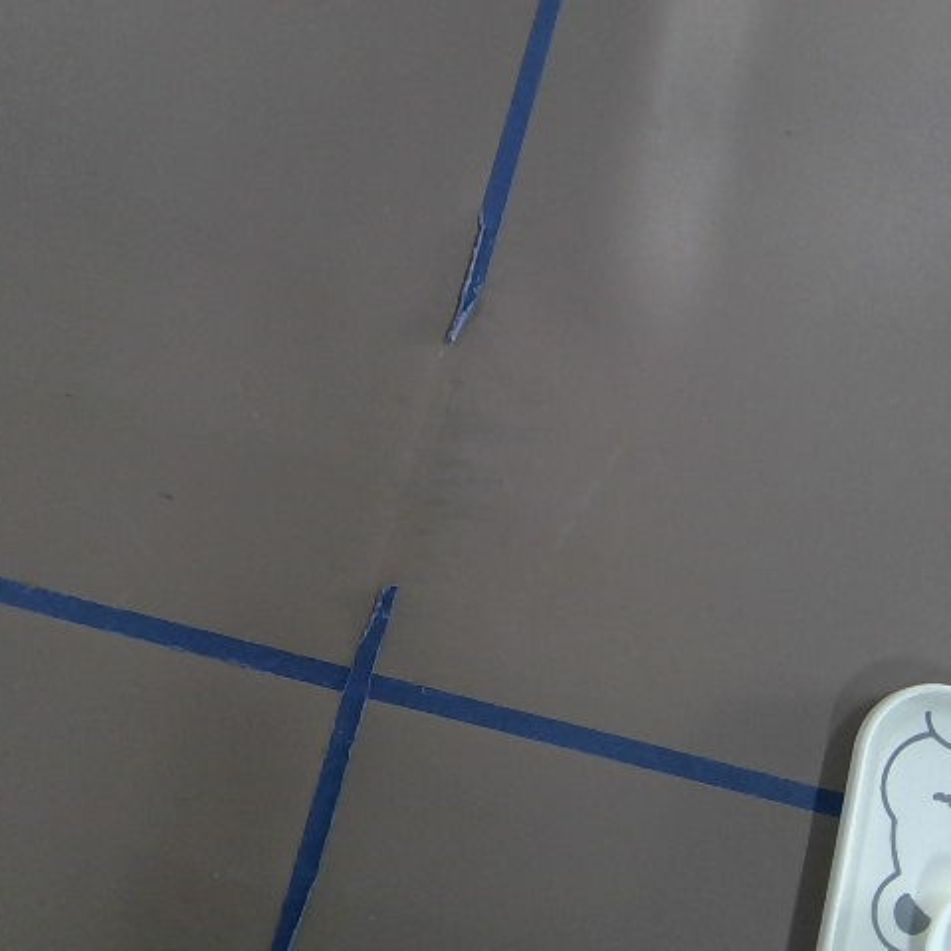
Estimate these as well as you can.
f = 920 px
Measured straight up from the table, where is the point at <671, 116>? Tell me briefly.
Relative to the table, the height of the point at <671, 116> is 0.0 cm.
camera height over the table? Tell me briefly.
The camera is 38.1 cm above the table.
